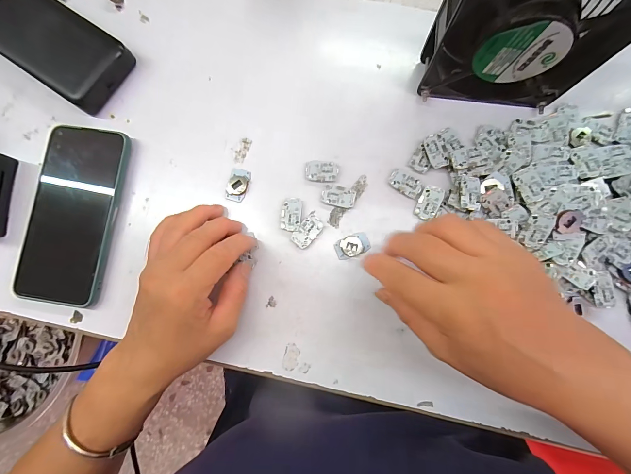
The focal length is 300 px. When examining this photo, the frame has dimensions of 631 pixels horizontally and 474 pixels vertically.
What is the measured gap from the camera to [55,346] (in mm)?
495

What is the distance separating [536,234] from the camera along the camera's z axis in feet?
0.79

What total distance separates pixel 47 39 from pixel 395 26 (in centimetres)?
32.4

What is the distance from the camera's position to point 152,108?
29.4 cm

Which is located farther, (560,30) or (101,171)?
(101,171)

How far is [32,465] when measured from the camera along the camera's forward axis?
0.22 m

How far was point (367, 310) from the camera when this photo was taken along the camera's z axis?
0.847 feet

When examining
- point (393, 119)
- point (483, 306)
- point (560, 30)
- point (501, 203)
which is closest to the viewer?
point (483, 306)

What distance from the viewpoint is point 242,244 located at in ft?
0.79

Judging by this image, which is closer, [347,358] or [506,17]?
[506,17]

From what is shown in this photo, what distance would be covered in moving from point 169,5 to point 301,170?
0.22 meters

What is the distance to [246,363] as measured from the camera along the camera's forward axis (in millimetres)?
259

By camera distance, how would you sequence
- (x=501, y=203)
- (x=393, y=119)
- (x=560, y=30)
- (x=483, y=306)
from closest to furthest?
(x=483, y=306) < (x=560, y=30) < (x=501, y=203) < (x=393, y=119)

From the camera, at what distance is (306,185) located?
27.4cm

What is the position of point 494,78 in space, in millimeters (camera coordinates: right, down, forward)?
(148, -131, 246)

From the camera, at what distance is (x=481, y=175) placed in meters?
0.26

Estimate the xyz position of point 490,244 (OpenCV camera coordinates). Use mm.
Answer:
(104, 4, 177)

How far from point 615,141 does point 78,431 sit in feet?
1.62

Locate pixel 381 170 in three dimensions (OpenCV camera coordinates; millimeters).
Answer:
(60, -61, 271)

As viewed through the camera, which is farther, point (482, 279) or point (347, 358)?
point (347, 358)

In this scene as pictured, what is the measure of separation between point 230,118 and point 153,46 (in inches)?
4.50

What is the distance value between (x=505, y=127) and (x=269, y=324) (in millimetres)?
277

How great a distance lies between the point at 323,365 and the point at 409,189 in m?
0.17
